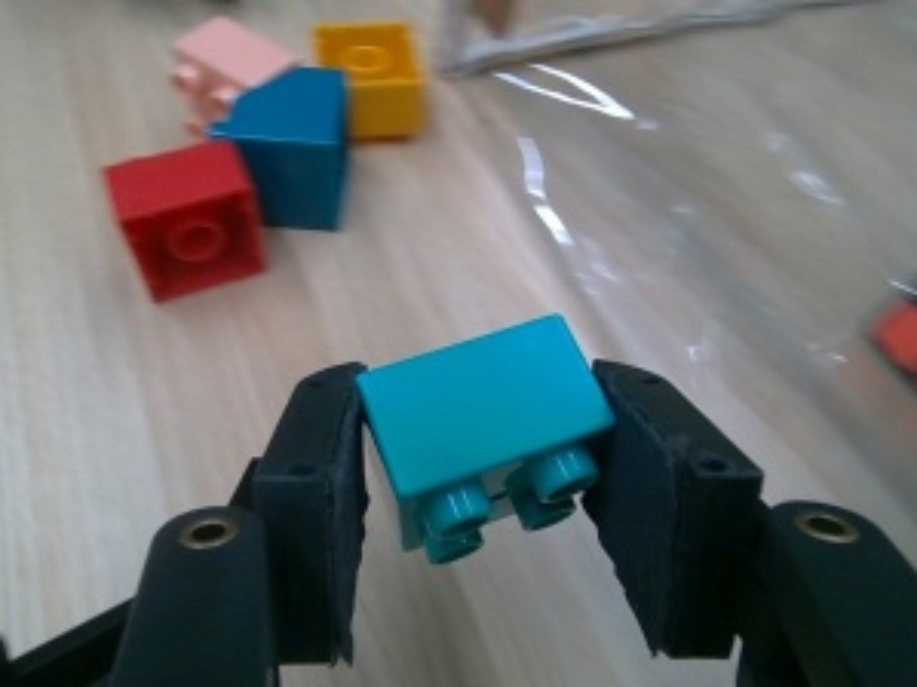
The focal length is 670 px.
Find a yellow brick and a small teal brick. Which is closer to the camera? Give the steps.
Yellow brick: at (366, 50), depth: about 20.6 cm
Small teal brick: at (489, 409), depth: about 8.1 cm
Depths: 8.1 < 20.6
Closer: small teal brick
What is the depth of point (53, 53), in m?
0.231
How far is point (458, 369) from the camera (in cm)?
8.4
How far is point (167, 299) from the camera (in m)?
0.178
